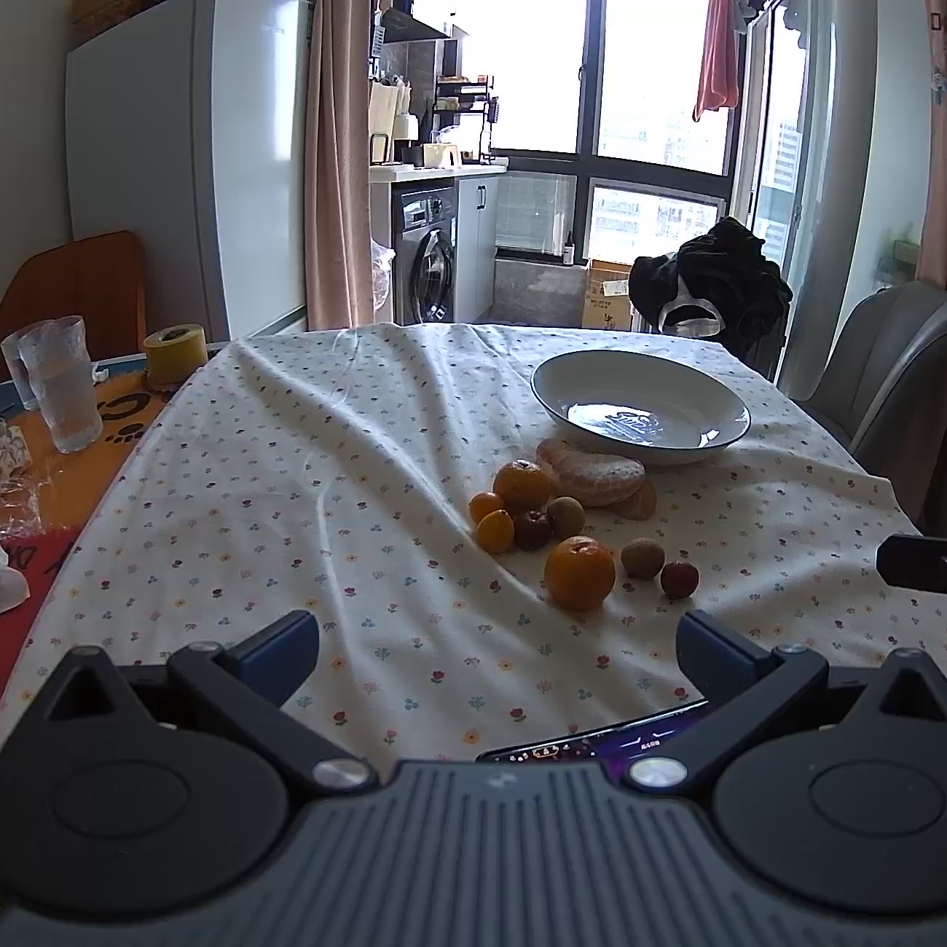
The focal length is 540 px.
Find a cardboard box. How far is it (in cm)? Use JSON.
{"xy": [605, 301], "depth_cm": 256.1}
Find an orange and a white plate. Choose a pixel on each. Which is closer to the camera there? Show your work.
Orange: pixel (580, 570), depth ≈ 30.3 cm
White plate: pixel (650, 409), depth ≈ 52.8 cm
Compare the depths: 30.3 < 52.8
Closer to the camera: orange
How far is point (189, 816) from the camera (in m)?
0.045
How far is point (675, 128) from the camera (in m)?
2.300
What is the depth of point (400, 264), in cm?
176.8
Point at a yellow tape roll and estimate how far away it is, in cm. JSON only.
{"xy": [176, 350], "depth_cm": 54.6}
